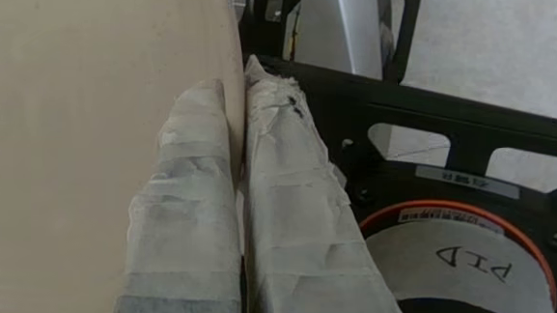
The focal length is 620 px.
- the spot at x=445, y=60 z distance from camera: 1008 mm
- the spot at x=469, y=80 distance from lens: 1012 mm
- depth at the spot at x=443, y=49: 1000 mm
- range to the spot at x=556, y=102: 993 mm
